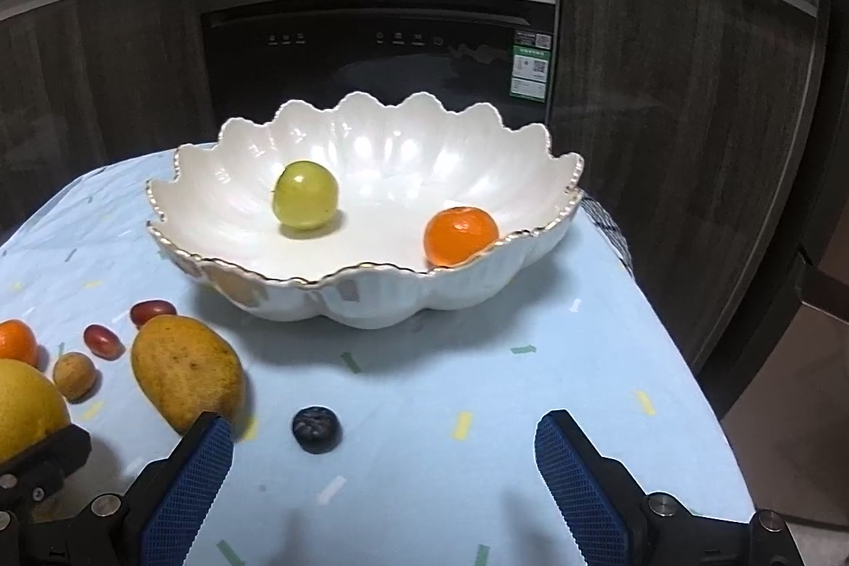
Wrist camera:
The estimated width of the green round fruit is 1.7 inches.
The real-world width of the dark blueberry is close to 0.8 inches.
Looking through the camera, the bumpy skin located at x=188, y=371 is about 6.9 inches away.
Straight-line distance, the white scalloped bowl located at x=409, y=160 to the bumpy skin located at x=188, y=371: 10.5 inches.
